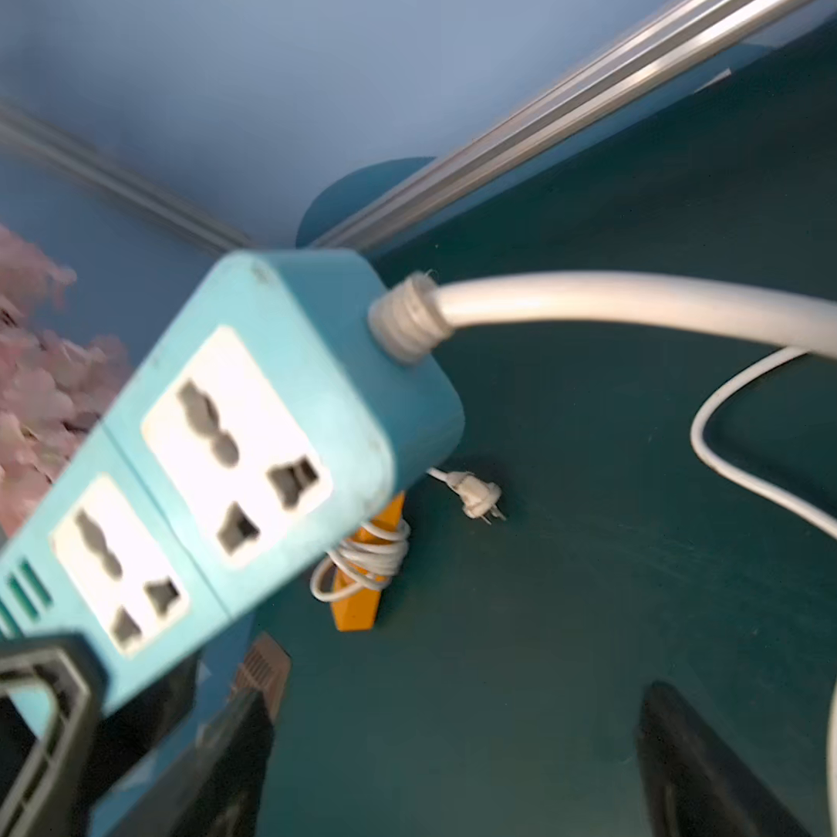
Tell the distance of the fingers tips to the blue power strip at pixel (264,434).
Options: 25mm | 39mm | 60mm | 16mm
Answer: 60mm
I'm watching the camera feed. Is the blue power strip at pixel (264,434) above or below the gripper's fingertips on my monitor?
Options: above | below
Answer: above
